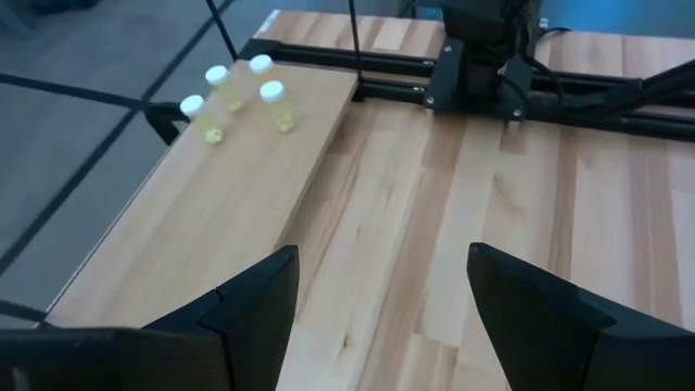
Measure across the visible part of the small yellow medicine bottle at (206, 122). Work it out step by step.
Actual span: about 6.4 cm
Opposite edges: (185, 98), (222, 139)
Span in the image = sqrt((222 - 185)^2 + (139 - 98)^2) = 55 px
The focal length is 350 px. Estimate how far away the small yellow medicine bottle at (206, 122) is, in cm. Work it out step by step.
Depth = focal length * actual span / span in the image = 350 * 6.4 / 55 = 40.7 cm
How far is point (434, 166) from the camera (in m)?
0.430
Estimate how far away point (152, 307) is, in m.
0.337
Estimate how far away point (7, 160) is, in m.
1.866
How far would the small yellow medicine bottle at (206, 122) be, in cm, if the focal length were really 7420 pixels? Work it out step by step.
Depth = focal length * actual span / span in the image = 7420 * 6.4 / 55 = 863.4 cm
